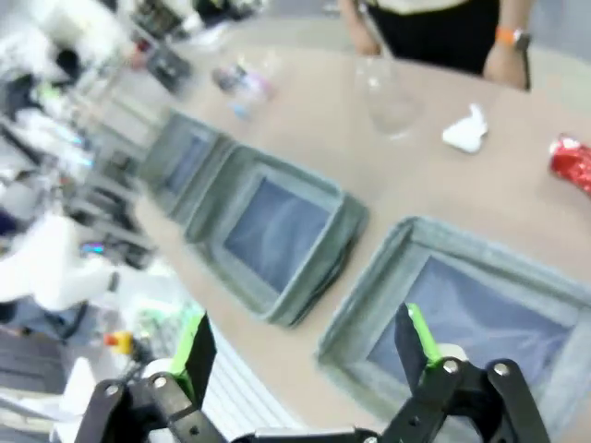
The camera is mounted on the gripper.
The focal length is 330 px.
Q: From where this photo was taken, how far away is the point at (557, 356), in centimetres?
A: 26.9 cm.
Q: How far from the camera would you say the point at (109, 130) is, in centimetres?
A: 201.3 cm.
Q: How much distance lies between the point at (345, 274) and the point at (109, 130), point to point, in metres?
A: 2.167 m.
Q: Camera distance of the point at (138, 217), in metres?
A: 0.926 m.
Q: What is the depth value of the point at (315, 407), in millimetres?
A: 427 mm.
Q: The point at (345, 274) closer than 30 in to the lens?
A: Yes.
